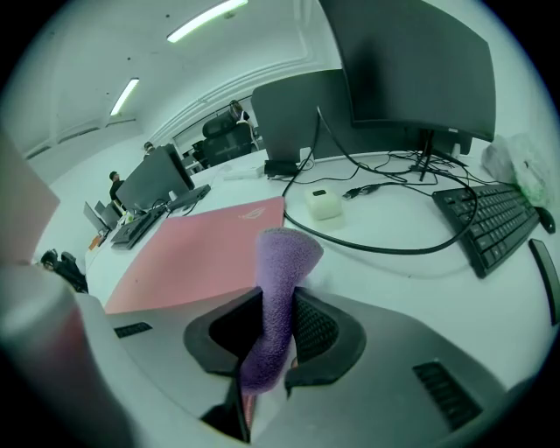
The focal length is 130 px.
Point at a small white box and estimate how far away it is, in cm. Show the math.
Position in the image: (324, 203)
Opposite edges: (307, 206), (341, 199)
Apparent size = √((341 - 307)² + (206 - 199)²) = 35 px
True size ≈ 5.1 cm
Distance = focal length · true size / apparent size = 130 · 5.1 / 35 = 18.9 cm
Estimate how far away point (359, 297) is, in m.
0.104
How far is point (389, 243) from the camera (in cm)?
13.2
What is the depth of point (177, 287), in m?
0.167
